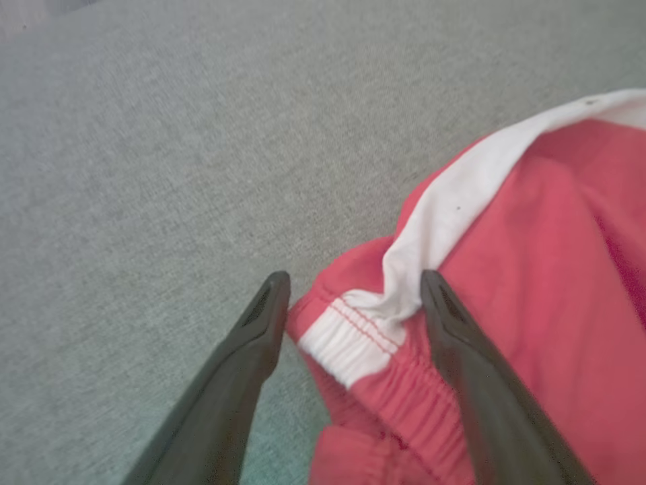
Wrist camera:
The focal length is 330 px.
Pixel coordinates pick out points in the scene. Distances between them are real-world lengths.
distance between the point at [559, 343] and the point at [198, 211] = 131 millimeters.
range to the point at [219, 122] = 151 millimeters.
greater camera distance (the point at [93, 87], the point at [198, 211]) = The point at [93, 87].
